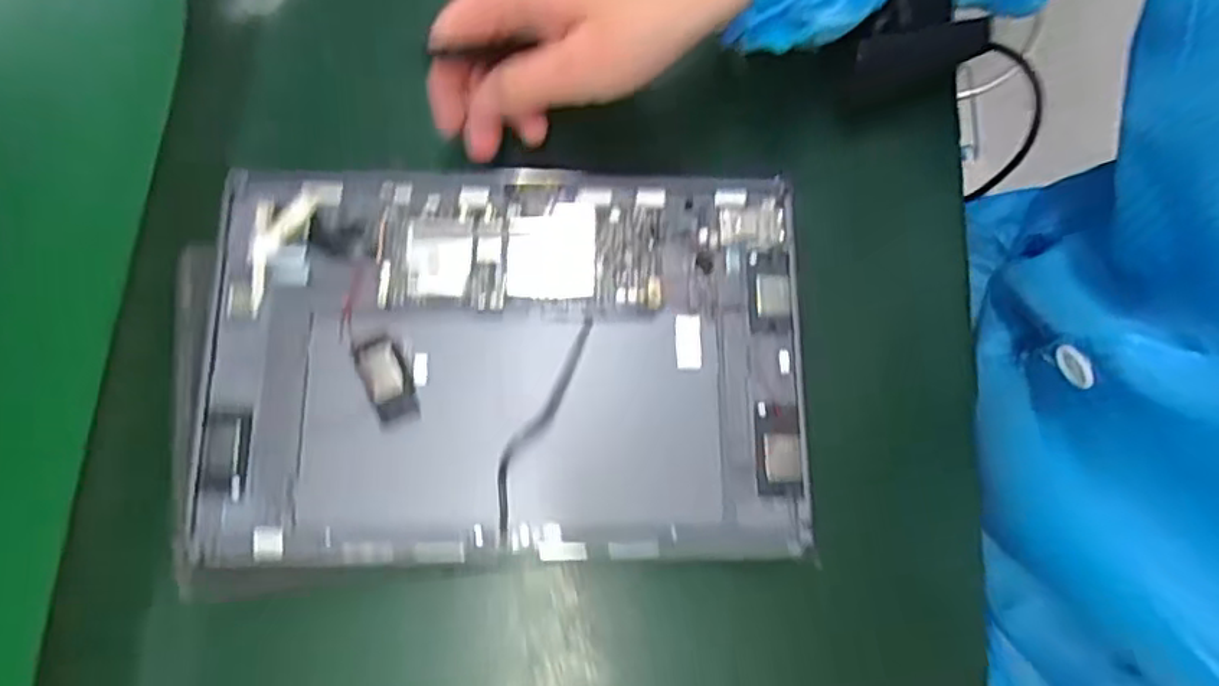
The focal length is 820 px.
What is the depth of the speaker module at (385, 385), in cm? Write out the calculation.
Opposite edges: (373, 336), (406, 417)
Physical size ≈ 3.7 cm
Size in pixels = √((406 - 373)² + (417 - 336)²) = 87 px
Distance from the camera = focal length · physical size / size in pixels = 820 · 3.7 / 87 = 34.9 cm
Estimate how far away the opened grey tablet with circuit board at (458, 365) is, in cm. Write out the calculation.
Opposite edges: (193, 393), (802, 385)
Physical size ≈ 26.2 cm
Size in pixels = √((802 - 193)² + (393 - 385)²) = 609 px
Distance from the camera = focal length · physical size / size in pixels = 820 · 26.2 / 609 = 35.3 cm
